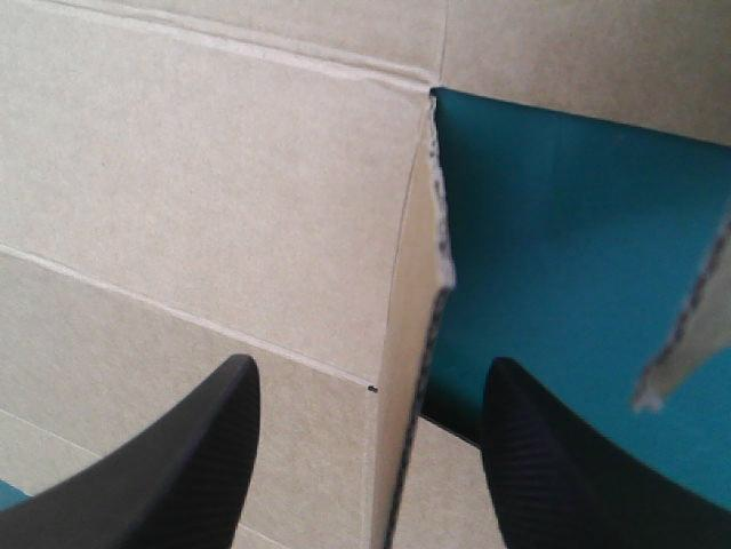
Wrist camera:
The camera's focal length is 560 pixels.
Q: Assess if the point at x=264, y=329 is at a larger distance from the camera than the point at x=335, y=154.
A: Yes.
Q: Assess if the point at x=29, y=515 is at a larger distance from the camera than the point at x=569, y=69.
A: No.
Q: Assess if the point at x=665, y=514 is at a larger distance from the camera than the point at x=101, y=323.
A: No.
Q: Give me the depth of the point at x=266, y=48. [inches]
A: 6.2 inches.
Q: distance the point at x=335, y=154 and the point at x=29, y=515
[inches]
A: 4.8 inches.
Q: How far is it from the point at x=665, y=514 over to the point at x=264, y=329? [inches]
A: 6.7 inches.
